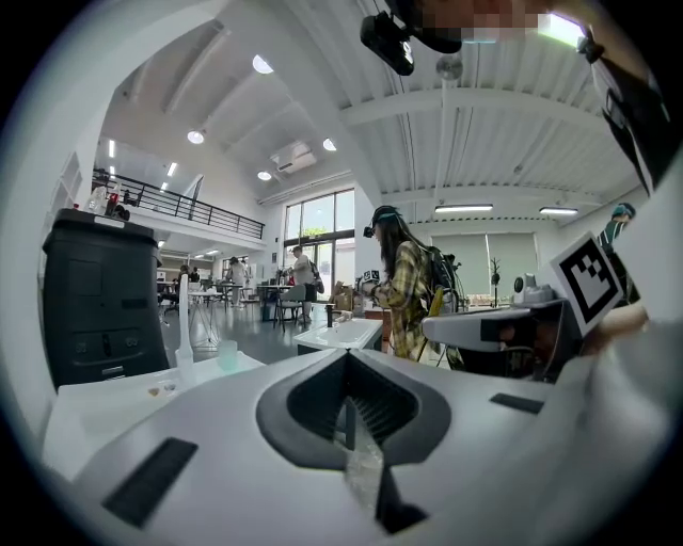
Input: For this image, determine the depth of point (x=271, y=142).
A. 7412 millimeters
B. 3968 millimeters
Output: B
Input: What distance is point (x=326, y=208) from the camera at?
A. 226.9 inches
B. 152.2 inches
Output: A
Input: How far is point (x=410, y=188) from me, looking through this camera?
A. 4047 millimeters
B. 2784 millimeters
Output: B
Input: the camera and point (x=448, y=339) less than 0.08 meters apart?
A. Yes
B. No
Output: B
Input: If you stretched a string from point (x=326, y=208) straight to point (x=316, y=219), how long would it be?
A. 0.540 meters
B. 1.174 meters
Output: A
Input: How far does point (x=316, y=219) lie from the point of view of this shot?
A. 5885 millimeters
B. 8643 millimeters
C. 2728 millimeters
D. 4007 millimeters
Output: A
